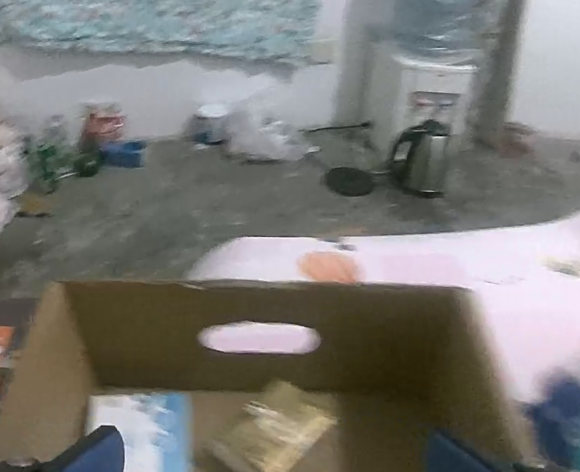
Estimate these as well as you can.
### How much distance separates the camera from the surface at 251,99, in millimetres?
1862 millimetres

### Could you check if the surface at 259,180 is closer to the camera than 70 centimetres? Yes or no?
no

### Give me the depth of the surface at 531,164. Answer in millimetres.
1878 millimetres

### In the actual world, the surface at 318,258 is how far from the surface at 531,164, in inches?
64.2 inches

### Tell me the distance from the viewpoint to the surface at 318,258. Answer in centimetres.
55.1 centimetres

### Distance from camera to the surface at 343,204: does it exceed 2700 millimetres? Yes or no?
no

